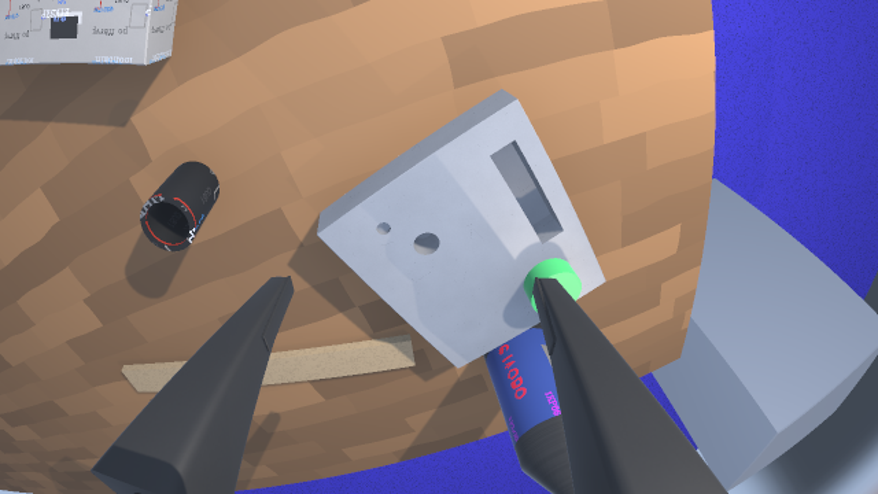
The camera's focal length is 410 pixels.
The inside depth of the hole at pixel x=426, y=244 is 0.020 m.
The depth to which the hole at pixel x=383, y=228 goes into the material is 0.004 m.
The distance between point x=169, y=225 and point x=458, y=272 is 0.187 m.
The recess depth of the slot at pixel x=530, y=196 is 0.023 m.
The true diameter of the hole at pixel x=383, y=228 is 0.008 m.
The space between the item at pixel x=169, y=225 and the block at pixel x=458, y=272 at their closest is 0.069 m.
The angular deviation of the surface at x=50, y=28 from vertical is 90 degrees.
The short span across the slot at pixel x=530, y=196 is 0.017 m.
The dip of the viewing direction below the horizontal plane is 55 degrees.
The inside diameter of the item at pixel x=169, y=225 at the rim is 0.028 m.
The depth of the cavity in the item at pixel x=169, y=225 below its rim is 0.045 m.
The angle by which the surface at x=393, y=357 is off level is 0 degrees.
